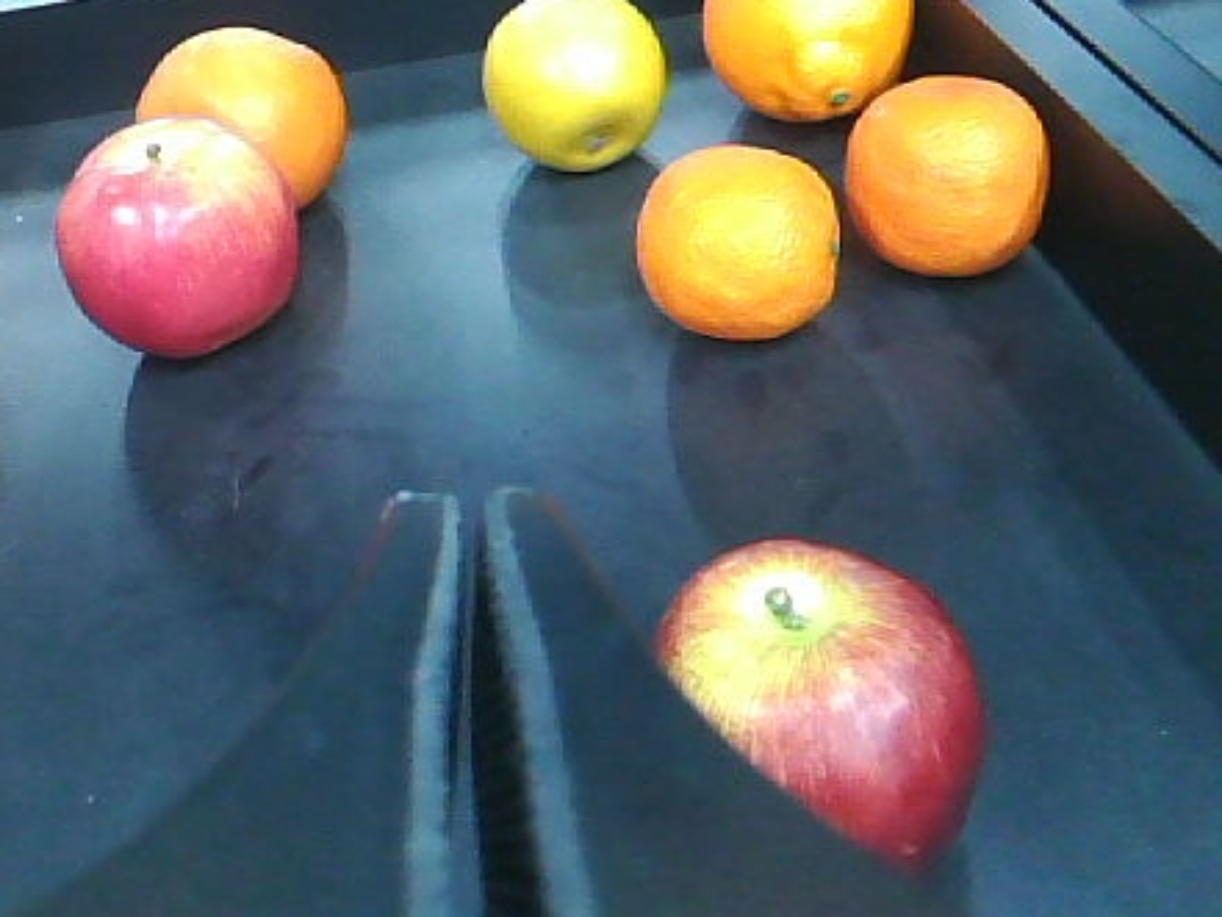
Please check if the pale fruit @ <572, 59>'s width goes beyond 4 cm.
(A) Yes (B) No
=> A
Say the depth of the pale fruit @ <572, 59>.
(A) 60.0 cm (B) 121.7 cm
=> A
